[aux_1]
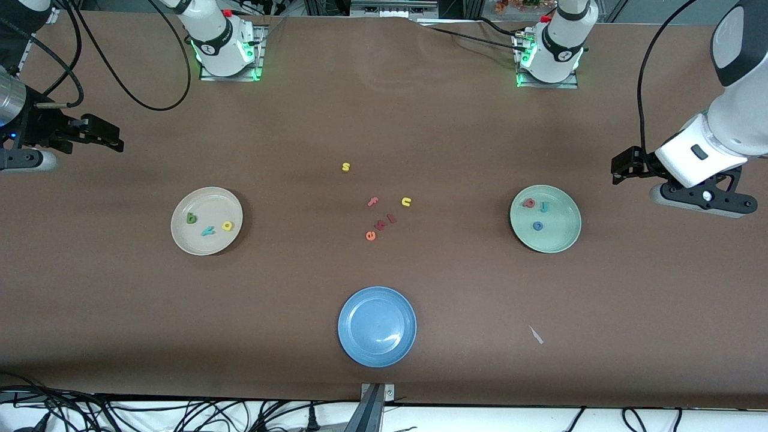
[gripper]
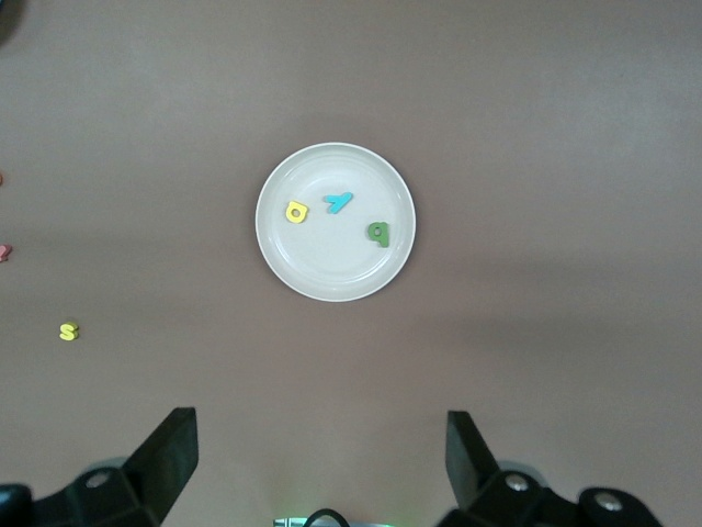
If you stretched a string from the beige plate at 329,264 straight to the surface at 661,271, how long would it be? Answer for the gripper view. 17.2 inches.
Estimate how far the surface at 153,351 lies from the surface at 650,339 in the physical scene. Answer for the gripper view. 27.4 inches.
